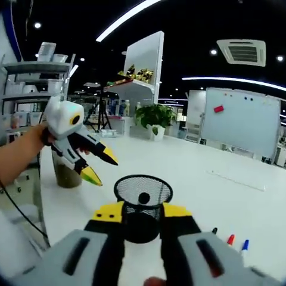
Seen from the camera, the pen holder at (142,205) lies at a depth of 5.6 inches.
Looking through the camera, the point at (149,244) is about 6.5 inches away.
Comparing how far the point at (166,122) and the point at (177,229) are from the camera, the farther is the point at (166,122).
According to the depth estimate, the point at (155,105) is 40.2 inches from the camera.
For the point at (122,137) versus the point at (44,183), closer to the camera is the point at (44,183).
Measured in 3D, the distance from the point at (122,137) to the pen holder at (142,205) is 36.7 inches.
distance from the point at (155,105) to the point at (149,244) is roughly 39.1 inches
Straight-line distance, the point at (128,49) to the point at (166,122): 55.8 inches.
